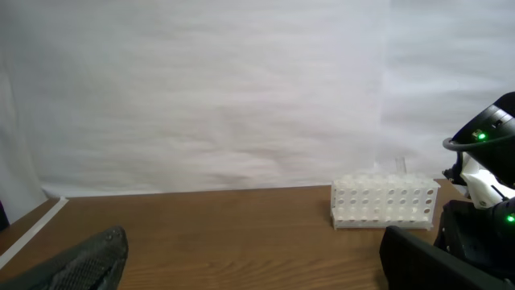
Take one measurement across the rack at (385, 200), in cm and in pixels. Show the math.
Real size: about 18.9 cm
Edge pixels: (331, 200), (436, 200)
Size in pixels = 436 - 331 = 105 px
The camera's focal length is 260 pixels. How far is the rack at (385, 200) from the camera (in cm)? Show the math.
Distance = focal length * real size / size in pixels = 260 * 18.9 / 105 = 46.8 cm
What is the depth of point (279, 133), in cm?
64.8
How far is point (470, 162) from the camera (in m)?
0.321
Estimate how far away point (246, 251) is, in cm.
46.1
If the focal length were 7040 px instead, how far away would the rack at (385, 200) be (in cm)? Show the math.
Distance = focal length * real size / size in pixels = 7040 * 18.9 / 105 = 1267.2 cm
